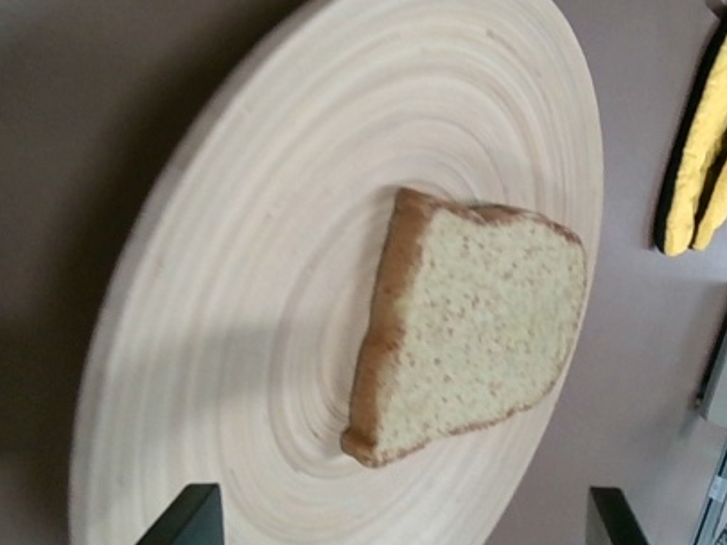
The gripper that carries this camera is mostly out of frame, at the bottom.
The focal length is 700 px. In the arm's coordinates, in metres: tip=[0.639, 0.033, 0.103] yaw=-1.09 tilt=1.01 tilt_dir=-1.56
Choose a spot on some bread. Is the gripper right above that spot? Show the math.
Bread: at (480, 291)
Where the gripper would land: (187, 410)
Offset right in the picture: about 0.143 m
Offset up in the picture: about -0.023 m (measured in the arm's xy plane; from this camera angle, the point appears above the landing spot)
Picture right, in the arm's axes = (cos(yaw), sin(yaw)) = (cos(-1.09), sin(-1.09)) = (0.462, -0.887)
Picture up, in the arm's axes = (-sin(yaw), cos(yaw)) = (0.887, 0.462)
Move = offset right * picture right + offset up * picture up = 0.143 * (0.462, -0.887) + (-0.023) * (0.887, 0.462) = (0.046, -0.137) m
Goal = tip + move = (0.639, 0.033) + (0.046, -0.137) = (0.685, -0.104) m
Distance to move = sqrt(0.046^2 + (-0.137)^2) = 0.145 m
Lined up (within 0.02 m)? 0.145 >= 0.02, so no
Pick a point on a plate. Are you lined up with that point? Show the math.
Plate: at (431, 76)
Where the gripper would land: (187, 410)
Offset right in the picture: about 0.121 m
Offset up in the picture: about 0.076 m
Picture right, in the arm's axes = (cos(yaw), sin(yaw)) = (cos(-1.09), sin(-1.09)) = (0.462, -0.887)
Picture up, in the arm's axes = (-sin(yaw), cos(yaw)) = (0.887, 0.462)
Move = offset right * picture right + offset up * picture up = 0.121 * (0.462, -0.887) + 0.076 * (0.887, 0.462) = (0.123, -0.072) m
Goal = tip + move = (0.639, 0.033) + (0.123, -0.072) = (0.762, -0.039) m
Distance to move = sqrt(0.123^2 + (-0.072)^2) = 0.143 m
Lined up (within 0.02 m)? 0.143 >= 0.02, so no
